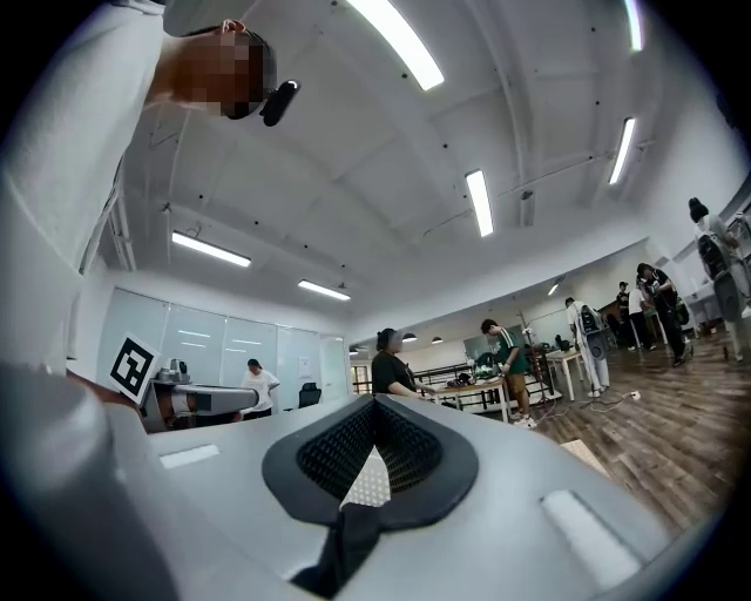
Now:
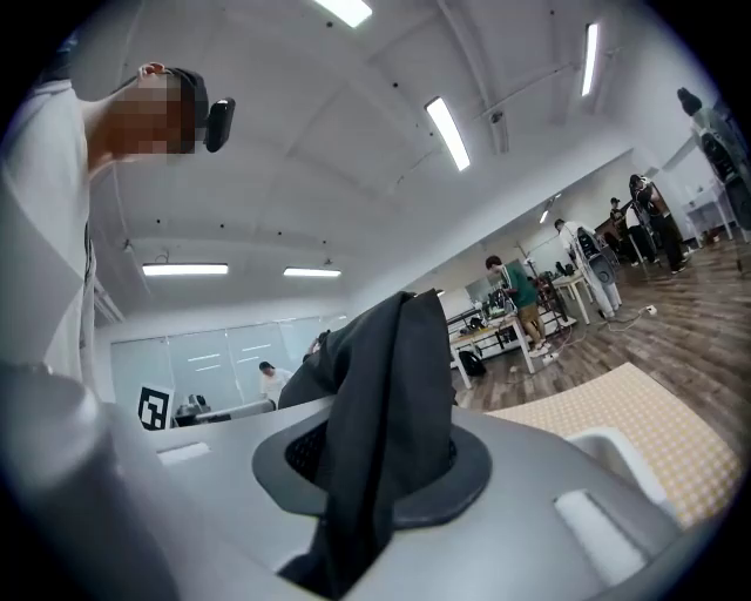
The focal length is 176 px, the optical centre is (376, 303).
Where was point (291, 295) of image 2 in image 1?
[297, 305]
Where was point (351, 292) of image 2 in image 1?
[354, 319]
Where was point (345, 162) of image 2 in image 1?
[383, 202]
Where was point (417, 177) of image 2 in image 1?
[442, 231]
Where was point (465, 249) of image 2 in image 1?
[471, 306]
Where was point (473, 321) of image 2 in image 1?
[462, 376]
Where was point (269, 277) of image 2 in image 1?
[283, 283]
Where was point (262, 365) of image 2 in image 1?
[251, 362]
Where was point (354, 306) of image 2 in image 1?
[354, 333]
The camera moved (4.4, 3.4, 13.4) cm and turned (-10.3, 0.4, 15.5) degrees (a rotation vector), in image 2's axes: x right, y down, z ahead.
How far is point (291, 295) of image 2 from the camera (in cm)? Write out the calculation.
Same point in image 1: (297, 305)
Lens distortion: small
Without the rotation = (297, 305) rotated by (10.3, -0.4, -15.5) degrees = (294, 295)
Parallax in x = 294 - 291 = 3 px, too small to triangulate
Depth by eye ≈ 401.4 cm
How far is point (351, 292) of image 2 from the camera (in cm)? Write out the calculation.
Same point in image 1: (354, 319)
Lens distortion: small
Without the rotation = (354, 319) rotated by (10.3, -0.4, -15.5) degrees = (354, 293)
Parallax in x = 354 - 351 = 3 px, too small to triangulate
Depth by eye ≈ 510.9 cm
